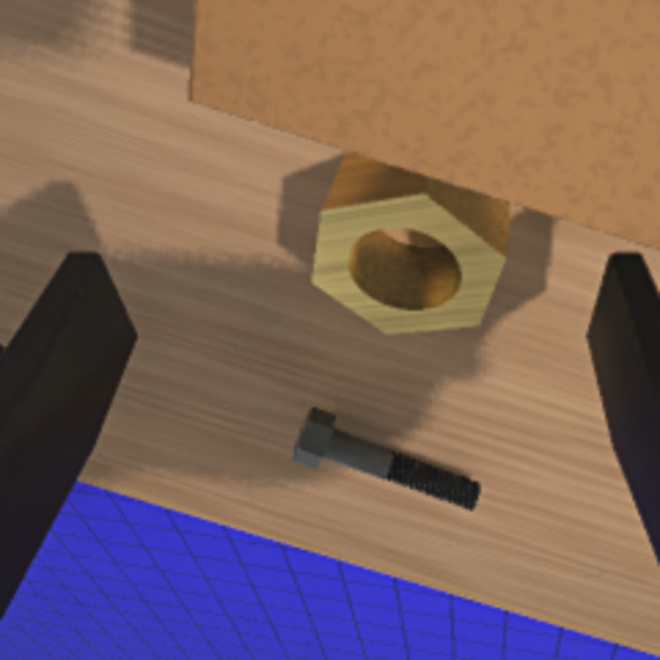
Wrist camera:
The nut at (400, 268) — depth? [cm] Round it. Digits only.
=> 13
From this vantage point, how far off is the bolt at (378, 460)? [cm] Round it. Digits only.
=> 19
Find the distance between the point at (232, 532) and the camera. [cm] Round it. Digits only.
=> 28
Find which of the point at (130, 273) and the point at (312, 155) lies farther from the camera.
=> point at (130, 273)
